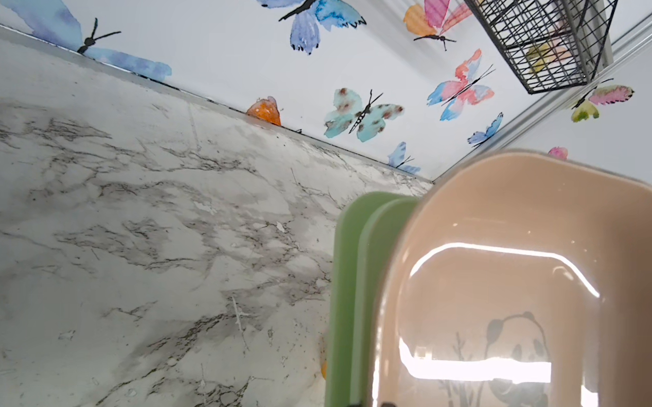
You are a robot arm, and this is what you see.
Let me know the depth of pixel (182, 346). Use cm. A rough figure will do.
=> roughly 26 centimeters
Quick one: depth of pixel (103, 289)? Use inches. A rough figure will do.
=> roughly 10 inches
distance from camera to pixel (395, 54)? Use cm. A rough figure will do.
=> roughly 50 centimeters
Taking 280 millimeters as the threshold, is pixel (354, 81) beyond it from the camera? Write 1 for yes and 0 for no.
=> 1
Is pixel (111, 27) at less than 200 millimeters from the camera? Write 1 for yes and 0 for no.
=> 0
